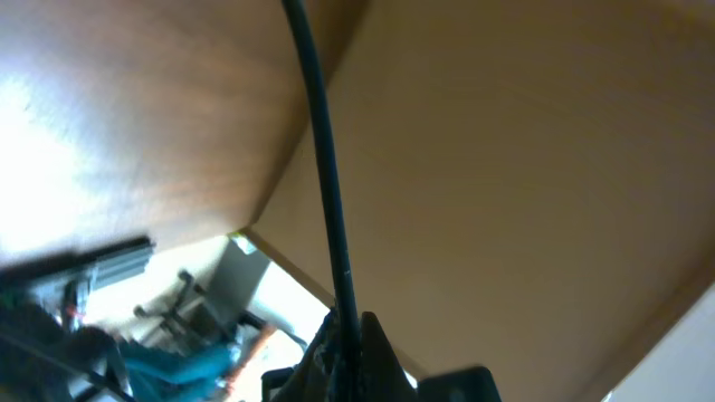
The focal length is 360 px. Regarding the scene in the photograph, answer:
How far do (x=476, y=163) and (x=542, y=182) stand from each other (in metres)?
0.129

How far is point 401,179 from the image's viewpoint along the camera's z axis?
2.601ft

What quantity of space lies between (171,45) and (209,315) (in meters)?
2.726

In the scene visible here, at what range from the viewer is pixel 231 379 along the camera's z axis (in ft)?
7.190

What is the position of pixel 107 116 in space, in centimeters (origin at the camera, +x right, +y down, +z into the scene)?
(-27.2, -9.3, 39.0)

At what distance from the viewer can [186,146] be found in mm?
526

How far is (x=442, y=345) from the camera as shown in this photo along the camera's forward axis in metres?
0.797

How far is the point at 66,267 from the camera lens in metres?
0.449

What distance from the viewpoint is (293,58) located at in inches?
24.93

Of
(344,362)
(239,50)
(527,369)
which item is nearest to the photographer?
(344,362)

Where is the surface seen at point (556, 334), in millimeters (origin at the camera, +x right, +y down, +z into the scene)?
(393, 263, 713)

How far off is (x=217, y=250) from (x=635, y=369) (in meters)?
2.629

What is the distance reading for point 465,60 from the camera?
72.7cm

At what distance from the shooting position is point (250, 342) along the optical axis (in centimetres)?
235.3

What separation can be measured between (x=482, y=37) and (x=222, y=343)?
2187 millimetres

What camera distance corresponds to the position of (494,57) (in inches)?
27.91

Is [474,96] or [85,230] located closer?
[85,230]

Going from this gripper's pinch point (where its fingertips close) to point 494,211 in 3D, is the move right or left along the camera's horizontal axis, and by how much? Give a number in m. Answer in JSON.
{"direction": "right", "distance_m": 0.276}

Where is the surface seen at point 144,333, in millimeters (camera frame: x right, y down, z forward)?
(-1546, 951, 2598)

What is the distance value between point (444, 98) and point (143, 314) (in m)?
2.584

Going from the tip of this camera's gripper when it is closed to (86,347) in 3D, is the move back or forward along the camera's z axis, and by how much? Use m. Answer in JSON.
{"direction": "forward", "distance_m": 0.267}

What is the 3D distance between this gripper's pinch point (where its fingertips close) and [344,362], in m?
0.025

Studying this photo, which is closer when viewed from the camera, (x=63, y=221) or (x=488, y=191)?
(x=63, y=221)

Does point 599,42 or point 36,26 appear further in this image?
point 599,42

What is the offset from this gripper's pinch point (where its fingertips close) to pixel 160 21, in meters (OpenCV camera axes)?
(-0.209, -0.224, 0.285)

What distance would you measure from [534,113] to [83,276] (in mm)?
776

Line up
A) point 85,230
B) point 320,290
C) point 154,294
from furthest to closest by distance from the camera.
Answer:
point 154,294 → point 320,290 → point 85,230
